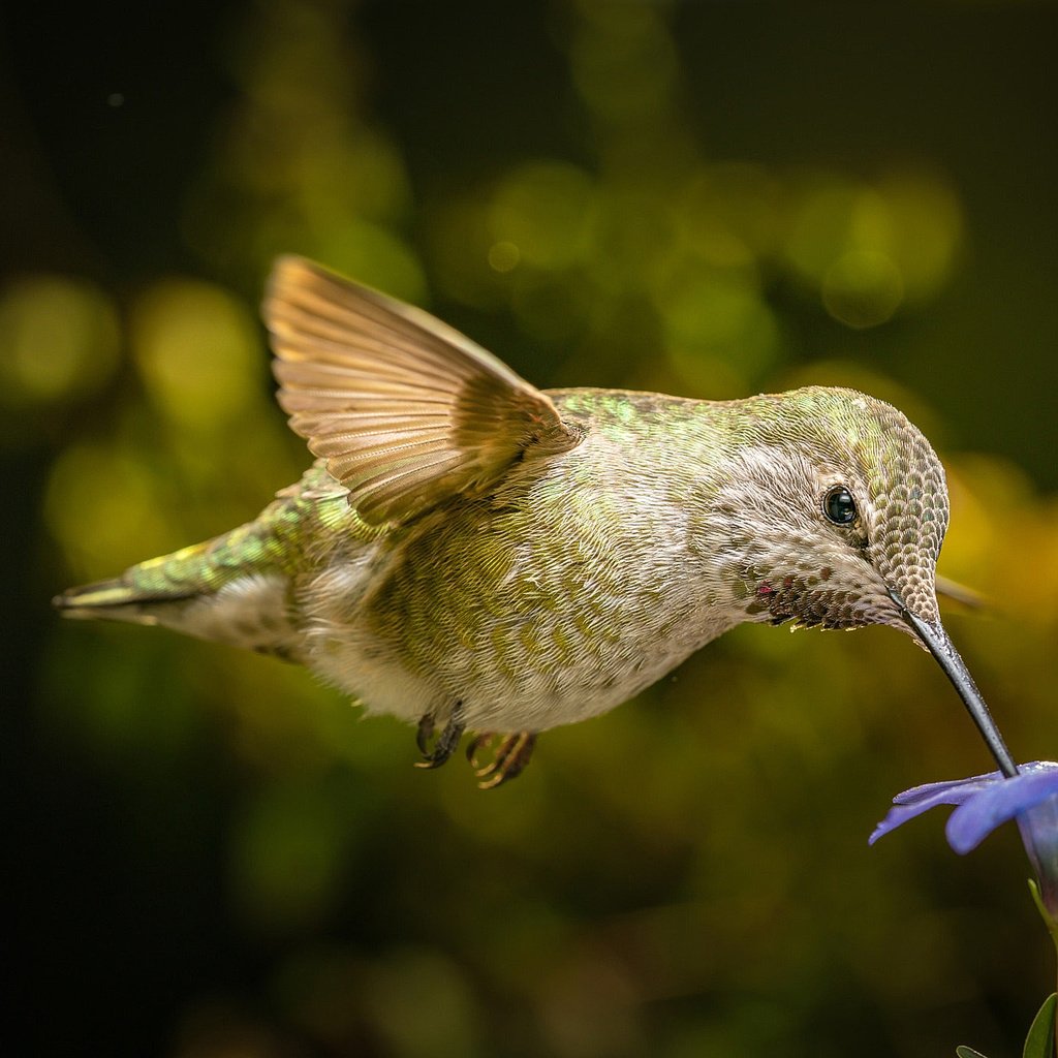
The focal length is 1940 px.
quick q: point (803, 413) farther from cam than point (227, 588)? Nope.
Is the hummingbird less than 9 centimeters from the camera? Nope.
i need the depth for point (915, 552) Maybe 15.3 centimeters.
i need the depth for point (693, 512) Maybe 16.6 centimeters.
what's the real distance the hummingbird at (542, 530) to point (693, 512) My estimate is 1.4 centimeters.
